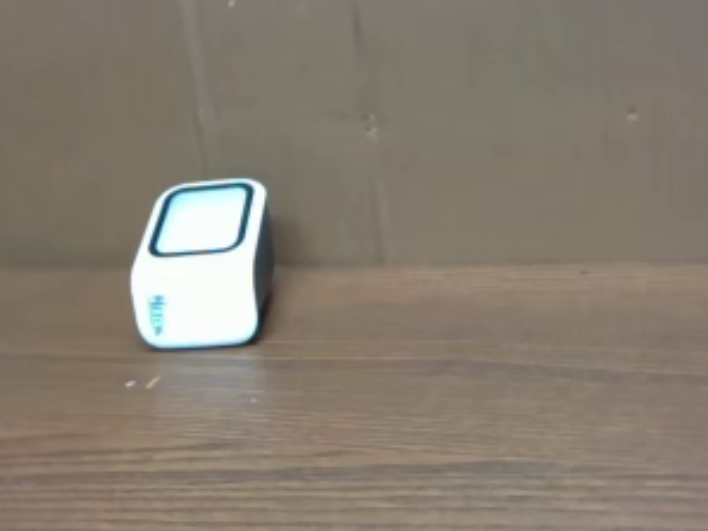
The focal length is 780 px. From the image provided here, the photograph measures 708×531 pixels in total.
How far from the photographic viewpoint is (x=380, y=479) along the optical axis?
39.5 centimetres

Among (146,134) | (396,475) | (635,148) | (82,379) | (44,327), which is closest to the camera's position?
(396,475)

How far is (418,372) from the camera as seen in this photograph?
489mm

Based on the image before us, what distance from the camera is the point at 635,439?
1.318 feet

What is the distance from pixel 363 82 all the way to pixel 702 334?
30.1 centimetres

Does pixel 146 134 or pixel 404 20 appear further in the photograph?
pixel 146 134

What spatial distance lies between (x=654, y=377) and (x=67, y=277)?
0.516 metres

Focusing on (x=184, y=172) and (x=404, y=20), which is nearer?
(x=404, y=20)

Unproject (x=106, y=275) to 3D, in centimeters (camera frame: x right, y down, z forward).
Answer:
(-22.9, 0.9, 70.8)

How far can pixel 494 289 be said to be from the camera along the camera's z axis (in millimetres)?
586

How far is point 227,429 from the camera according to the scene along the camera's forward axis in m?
0.452

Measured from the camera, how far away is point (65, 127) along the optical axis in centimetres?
68.8

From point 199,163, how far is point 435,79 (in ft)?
0.704

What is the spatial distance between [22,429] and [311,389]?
0.184 meters

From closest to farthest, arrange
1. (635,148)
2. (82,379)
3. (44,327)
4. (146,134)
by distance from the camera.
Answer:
(82,379) → (635,148) → (44,327) → (146,134)

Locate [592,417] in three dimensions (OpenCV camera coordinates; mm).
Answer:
(131, 84, 423)

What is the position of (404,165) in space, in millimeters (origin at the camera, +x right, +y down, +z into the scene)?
(39, -78, 615)

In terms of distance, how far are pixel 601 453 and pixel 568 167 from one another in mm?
254

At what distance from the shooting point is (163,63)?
25.12 inches

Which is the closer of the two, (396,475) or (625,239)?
(396,475)

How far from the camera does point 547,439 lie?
412mm

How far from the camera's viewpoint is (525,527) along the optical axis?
1.153ft

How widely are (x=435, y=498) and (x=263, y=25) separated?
0.392 m
